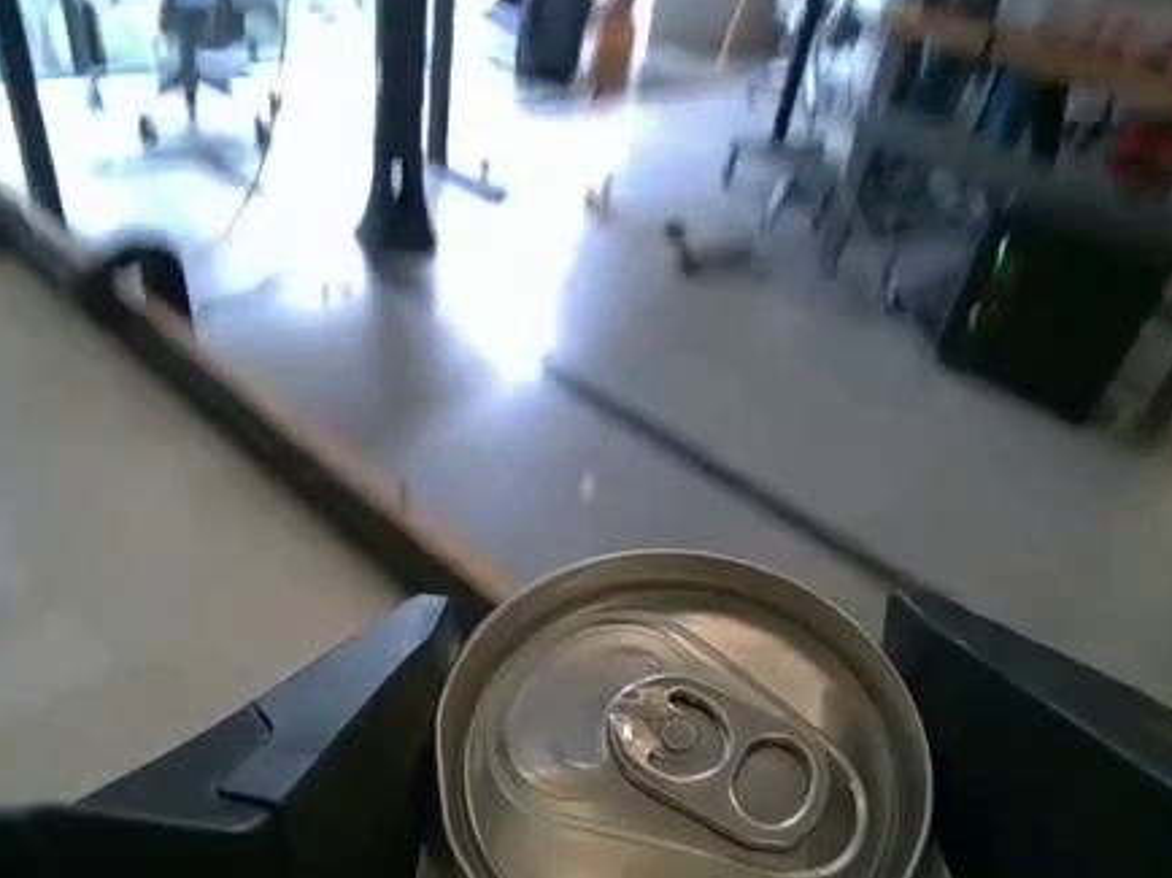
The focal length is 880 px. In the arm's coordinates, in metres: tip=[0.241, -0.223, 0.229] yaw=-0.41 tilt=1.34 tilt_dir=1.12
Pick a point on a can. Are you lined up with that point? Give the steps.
Can: pixel (681, 760)
Spot straight below the gripper: (678, 632)
Gap right in the image ≈ -0.002 m
Gap up in the image ≈ -0.021 m
Image right, in the arm's axes = (cos(yaw), sin(yaw)) = (cos(-0.41), sin(-0.41)) = (0.917, -0.399)
Image up, in the arm's axes = (-sin(yaw), cos(yaw)) = (0.399, 0.917)
Move = gap right · image right + gap up · image up = -0.002 · (0.917, -0.399) + (-0.021) · (0.399, 0.917) = (-0.010, -0.018) m
Goal = tip + move = (0.241, -0.223) + (-0.010, -0.018) = (0.231, -0.241) m
Length of the move = √((-0.010)² + (-0.018)²) = 0.021 m
Lined up (within 0.02 m)? 0.021 ≥ 0.02, so no
